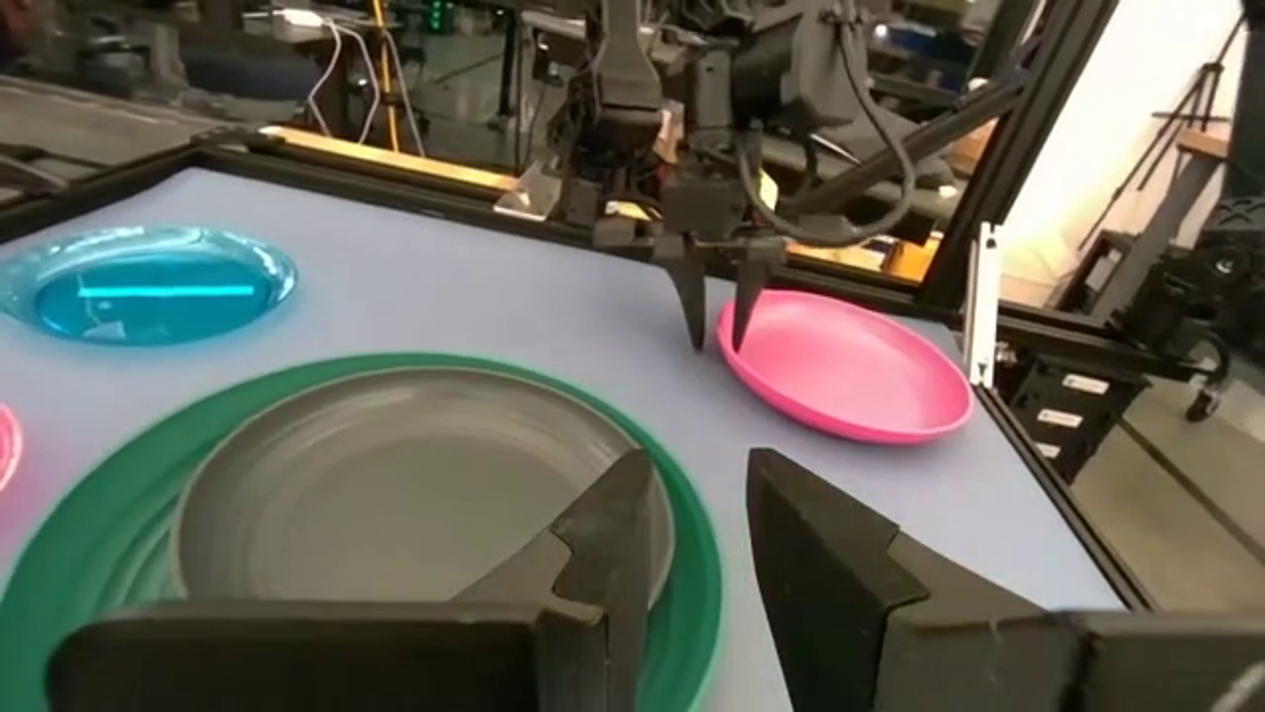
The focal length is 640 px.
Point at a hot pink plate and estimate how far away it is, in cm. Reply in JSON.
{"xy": [833, 362], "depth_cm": 51.5}
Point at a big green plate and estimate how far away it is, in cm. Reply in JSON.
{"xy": [93, 566], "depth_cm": 21.5}
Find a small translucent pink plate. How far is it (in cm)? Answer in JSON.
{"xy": [10, 434], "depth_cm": 28.1}
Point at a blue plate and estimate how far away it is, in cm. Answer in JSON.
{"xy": [165, 285], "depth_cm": 41.4}
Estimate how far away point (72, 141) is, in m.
2.556
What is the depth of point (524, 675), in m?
0.036
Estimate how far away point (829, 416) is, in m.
0.412
